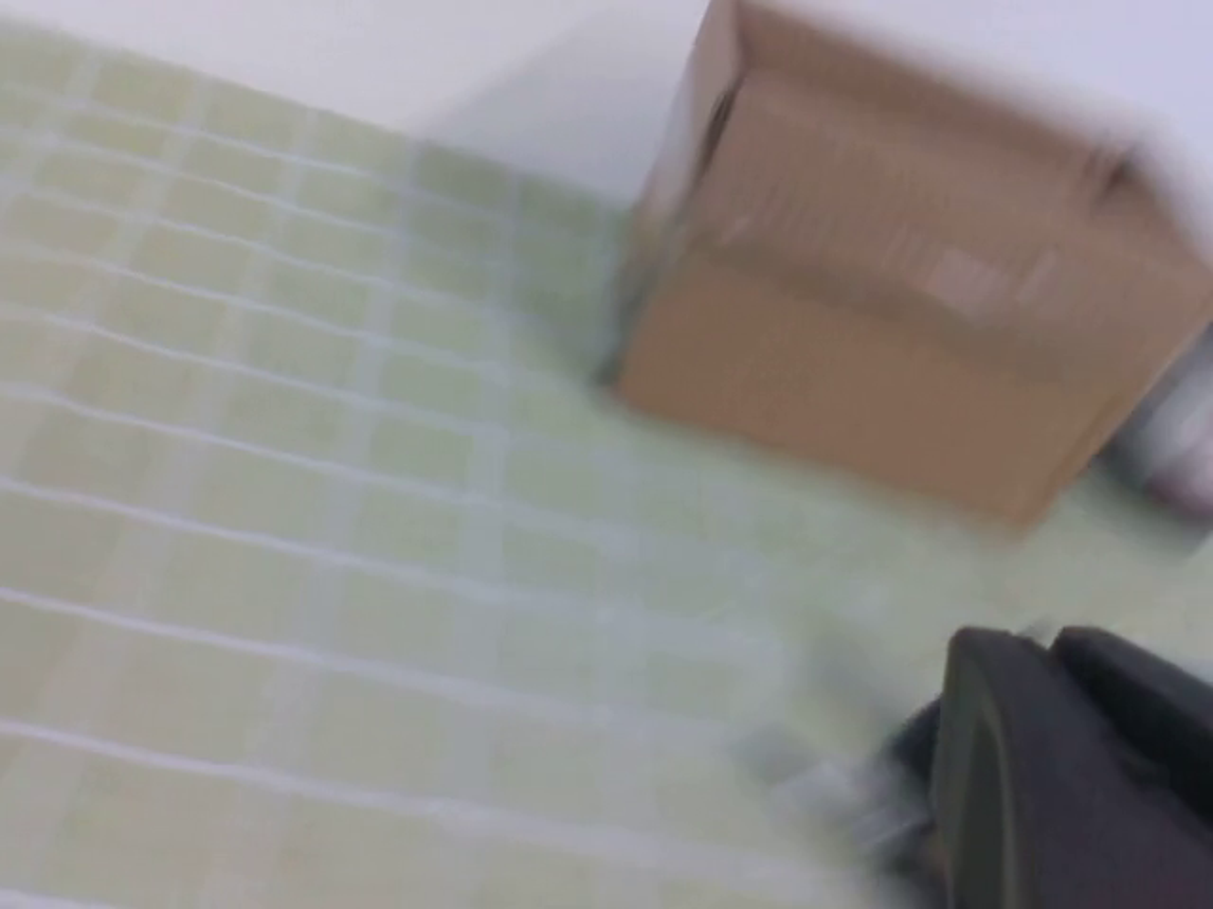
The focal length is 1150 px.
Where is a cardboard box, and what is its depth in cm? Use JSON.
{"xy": [895, 279], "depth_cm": 41.7}
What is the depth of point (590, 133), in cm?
56.8
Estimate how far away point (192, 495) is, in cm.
35.4
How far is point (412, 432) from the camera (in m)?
0.407
